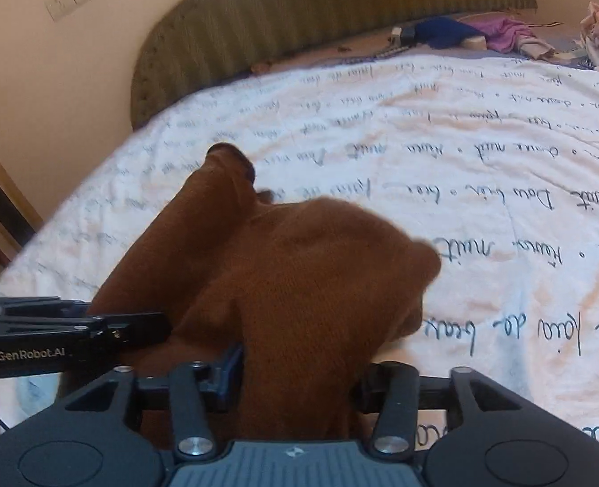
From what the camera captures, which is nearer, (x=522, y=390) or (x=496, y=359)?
(x=522, y=390)

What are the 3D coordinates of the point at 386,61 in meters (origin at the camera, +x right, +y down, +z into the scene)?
(0.133, -0.285, 0.449)

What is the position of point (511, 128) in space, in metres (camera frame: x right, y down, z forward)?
(0.228, -0.130, 0.292)

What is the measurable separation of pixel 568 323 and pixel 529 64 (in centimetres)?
45.0

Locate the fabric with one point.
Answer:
(299, 292)

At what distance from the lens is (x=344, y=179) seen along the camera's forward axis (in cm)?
31.2

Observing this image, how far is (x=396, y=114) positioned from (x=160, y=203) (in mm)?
306

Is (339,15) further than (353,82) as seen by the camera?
Yes

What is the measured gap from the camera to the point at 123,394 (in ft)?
0.220

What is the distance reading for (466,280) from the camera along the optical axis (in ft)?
0.643

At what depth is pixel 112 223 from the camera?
15.01 inches

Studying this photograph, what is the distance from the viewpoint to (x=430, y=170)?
11.32 inches

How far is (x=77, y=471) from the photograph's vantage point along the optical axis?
0.039m

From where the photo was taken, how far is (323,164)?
33.9cm

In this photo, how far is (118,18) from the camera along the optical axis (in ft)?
2.408

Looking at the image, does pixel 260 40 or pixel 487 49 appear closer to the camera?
pixel 487 49

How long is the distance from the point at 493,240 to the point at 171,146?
0.464m

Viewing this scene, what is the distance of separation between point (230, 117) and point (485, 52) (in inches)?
27.39
